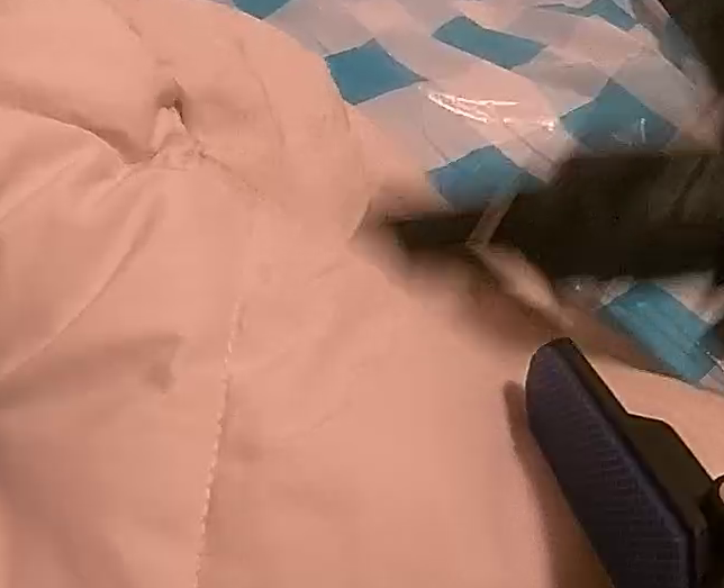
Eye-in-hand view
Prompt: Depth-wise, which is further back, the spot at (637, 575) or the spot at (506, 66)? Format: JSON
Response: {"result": "spot at (506, 66)"}

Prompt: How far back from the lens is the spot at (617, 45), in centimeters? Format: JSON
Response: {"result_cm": 43.9}

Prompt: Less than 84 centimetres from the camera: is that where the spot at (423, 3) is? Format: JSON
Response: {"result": true}

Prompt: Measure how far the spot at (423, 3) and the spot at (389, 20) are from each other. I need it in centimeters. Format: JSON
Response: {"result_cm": 5.6}

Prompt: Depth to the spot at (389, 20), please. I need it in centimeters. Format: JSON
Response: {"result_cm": 43.0}

